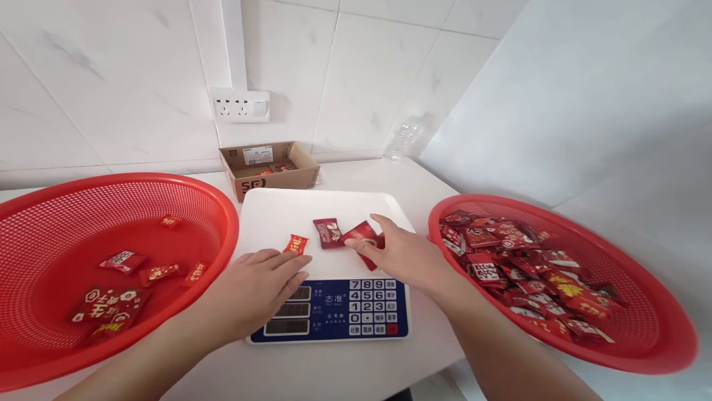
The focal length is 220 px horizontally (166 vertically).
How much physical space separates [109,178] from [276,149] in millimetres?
366

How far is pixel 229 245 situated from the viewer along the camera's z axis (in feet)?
0.951

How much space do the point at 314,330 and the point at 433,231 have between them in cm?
27.2

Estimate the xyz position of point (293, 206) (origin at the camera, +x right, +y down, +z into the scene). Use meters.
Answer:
(-0.118, 0.015, 0.408)

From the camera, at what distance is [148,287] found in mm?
300

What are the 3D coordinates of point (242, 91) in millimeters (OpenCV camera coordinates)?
(-231, -297, 398)

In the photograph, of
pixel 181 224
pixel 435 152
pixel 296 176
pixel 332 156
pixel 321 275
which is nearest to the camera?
pixel 321 275

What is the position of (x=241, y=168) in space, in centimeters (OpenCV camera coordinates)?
(-32.3, -12.1, 57.7)

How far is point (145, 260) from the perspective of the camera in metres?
0.322

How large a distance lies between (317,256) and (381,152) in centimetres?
58.1

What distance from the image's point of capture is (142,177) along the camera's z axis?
0.324 meters

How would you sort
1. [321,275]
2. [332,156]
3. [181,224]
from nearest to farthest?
[321,275], [181,224], [332,156]

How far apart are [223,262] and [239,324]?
10.9 centimetres

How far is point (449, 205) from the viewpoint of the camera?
18.99 inches

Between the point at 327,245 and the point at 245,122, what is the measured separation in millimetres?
416

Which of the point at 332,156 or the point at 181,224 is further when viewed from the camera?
the point at 332,156

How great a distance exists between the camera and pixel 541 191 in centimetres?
63.5

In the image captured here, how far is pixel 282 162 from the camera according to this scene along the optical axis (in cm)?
62.3

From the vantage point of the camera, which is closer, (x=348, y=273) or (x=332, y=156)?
(x=348, y=273)

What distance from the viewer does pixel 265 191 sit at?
0.414 meters

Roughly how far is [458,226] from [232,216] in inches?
18.25

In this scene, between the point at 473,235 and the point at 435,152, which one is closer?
the point at 473,235

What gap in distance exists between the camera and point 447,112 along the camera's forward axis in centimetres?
76.4
